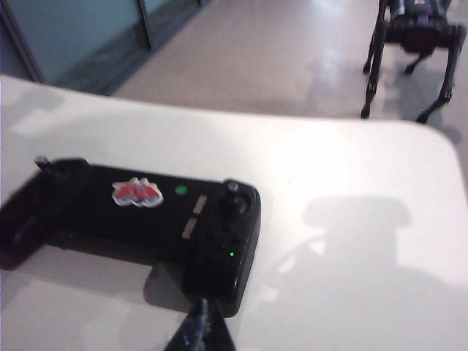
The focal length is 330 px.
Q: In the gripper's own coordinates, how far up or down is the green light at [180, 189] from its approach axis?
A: For the arm to point straight at the green light at [180, 189], its up/down shift in the gripper's own frame is 84 mm down.
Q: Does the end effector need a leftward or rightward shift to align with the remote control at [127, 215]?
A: From what I can see, left.
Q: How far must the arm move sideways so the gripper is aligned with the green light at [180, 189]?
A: Probably 46 mm to the left.
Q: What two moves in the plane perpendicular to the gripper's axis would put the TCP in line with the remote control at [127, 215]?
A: You'd move 86 mm to the left and 91 mm down.
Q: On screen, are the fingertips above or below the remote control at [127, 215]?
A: In the photo, the fingertips are below the remote control at [127, 215].
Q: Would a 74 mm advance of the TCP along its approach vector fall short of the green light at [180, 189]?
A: yes
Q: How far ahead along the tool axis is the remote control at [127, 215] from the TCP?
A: 154 mm more.
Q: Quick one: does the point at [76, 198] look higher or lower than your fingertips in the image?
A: The point at [76, 198] is higher in the image.
